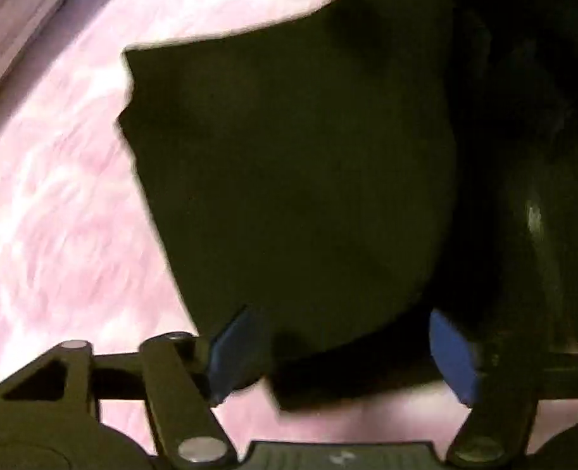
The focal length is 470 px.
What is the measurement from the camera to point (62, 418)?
6.8 centimetres

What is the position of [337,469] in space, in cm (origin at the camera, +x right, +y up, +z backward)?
(0.6, -3.3, -6.1)

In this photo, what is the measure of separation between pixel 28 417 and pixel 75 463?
16 millimetres

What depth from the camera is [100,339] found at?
279 millimetres

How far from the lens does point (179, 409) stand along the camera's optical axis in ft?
0.255

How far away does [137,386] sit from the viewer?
0.094 m

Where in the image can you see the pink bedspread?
(3, 226)

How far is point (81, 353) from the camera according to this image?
0.095 m

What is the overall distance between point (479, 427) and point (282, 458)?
0.103 feet

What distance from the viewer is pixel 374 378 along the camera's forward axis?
0.712ft

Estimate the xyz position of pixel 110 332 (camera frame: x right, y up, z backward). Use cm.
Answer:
(-11.4, -6.2, -28.0)

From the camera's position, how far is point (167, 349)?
3.96 inches

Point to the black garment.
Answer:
(325, 149)

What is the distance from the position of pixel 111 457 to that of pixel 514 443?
0.061 meters

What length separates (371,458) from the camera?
0.063 meters
